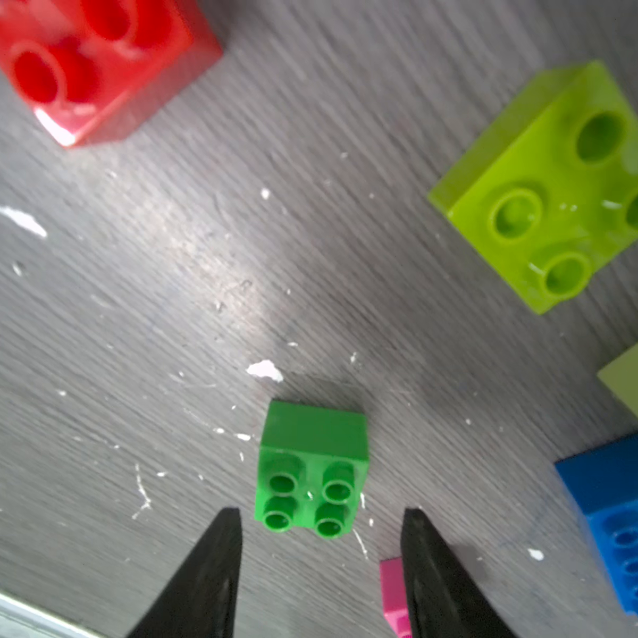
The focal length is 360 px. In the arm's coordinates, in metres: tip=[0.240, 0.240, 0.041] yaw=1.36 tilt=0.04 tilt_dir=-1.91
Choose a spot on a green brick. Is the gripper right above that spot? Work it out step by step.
Green brick: at (312, 459)
Going straight down, the gripper lands at: (334, 496)
Gap right in the image: about -0.006 m
Gap up in the image: about 0.010 m
Image right, in the arm's axes = (cos(yaw), sin(yaw)) = (cos(1.36), sin(1.36)) = (0.209, 0.978)
Image up, in the arm's axes = (-sin(yaw), cos(yaw)) = (-0.978, 0.209)
Move = gap right * image right + gap up * image up = -0.006 * (0.209, 0.978) + 0.010 * (-0.978, 0.209) = (-0.011, -0.004) m
New position = tip + move = (0.240, 0.240) + (-0.011, -0.004) = (0.229, 0.236) m
Length of the move = sqrt((-0.011)^2 + (-0.004)^2) = 0.012 m
Lined up (within 0.02 m)? 0.012 < 0.02, so yes
